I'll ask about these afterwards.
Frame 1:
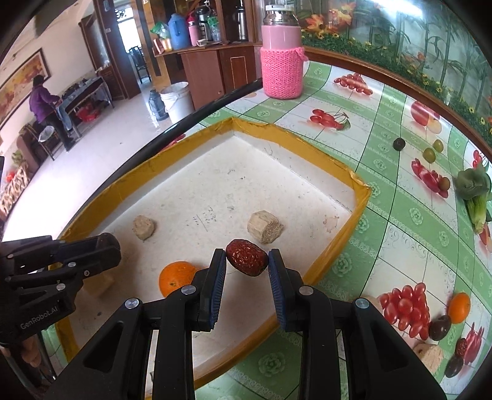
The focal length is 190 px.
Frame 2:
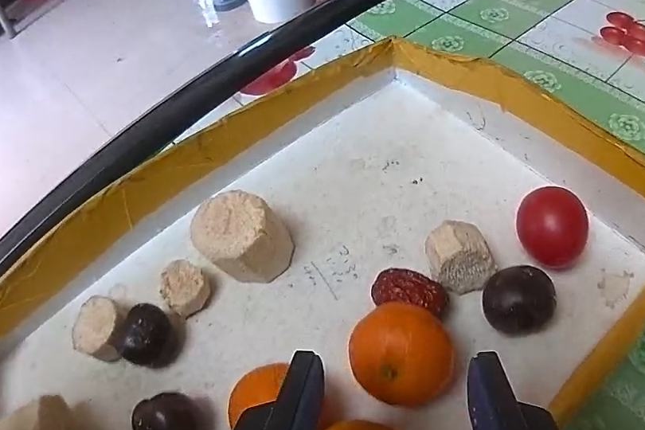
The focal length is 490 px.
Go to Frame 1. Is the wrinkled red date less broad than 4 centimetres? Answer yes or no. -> Yes
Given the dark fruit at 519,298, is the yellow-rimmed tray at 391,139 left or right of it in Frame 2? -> left
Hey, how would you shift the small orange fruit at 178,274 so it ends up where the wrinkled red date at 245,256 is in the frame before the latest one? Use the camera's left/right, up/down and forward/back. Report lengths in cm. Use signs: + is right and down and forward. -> 4.7, -1.7, -0.6
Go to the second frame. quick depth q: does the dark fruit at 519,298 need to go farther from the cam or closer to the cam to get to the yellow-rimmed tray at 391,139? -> farther
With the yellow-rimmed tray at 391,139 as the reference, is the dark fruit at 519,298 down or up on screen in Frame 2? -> down
